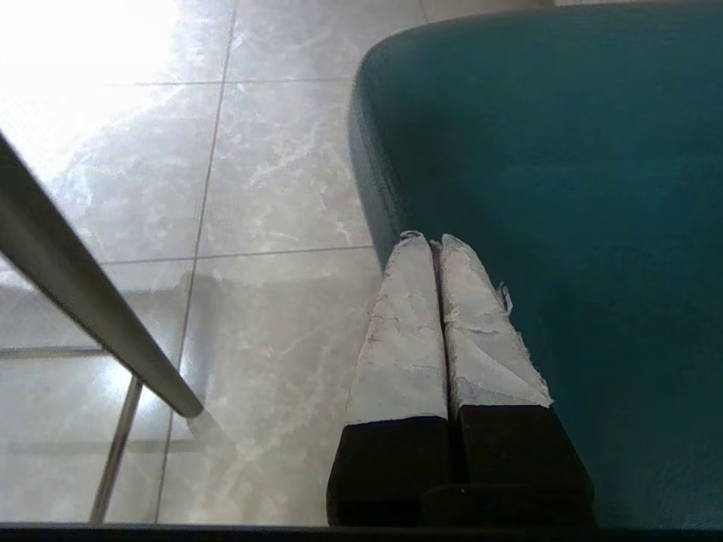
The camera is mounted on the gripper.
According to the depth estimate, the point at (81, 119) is one thousand two hundred fifteen millimetres from the camera.
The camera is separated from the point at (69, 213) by one thousand seventeen millimetres.
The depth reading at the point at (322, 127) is one thousand one hundred ninety-five millimetres.
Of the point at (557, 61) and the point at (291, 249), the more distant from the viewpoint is the point at (291, 249).
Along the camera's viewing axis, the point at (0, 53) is one thousand three hundred seventy-nine millimetres out.
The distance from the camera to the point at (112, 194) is one thousand fifty-four millimetres.
